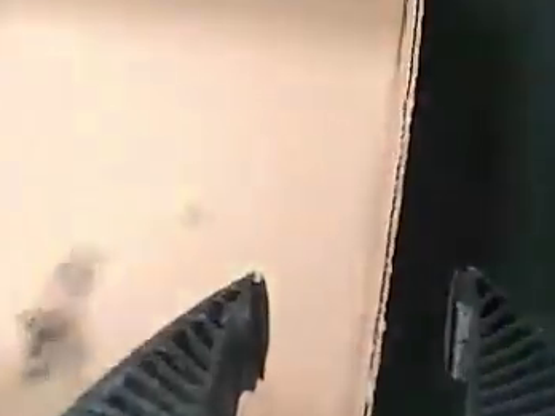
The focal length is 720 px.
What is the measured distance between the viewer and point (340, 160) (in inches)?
7.54

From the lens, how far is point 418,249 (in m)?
0.189

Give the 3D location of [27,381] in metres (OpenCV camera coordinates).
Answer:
(-0.068, 0.048, 0.204)

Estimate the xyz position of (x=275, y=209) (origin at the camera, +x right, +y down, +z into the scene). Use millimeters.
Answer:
(-1, 0, 194)

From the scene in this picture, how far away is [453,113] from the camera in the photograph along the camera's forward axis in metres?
0.188

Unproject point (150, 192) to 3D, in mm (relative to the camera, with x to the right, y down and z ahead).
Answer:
(-35, -4, 200)

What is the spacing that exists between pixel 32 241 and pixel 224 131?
0.202 ft

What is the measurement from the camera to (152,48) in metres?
0.202

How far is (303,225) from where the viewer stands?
0.192 meters

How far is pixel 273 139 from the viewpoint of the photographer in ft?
0.639

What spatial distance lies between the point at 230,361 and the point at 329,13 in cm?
11.1

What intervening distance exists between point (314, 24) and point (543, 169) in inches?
2.81

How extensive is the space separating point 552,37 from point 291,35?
0.069 m

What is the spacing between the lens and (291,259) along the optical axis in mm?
193

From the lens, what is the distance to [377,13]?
0.628ft

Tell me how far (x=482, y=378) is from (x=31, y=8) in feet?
0.542

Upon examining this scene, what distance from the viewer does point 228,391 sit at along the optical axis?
0.115m

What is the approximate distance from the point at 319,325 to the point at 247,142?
53mm
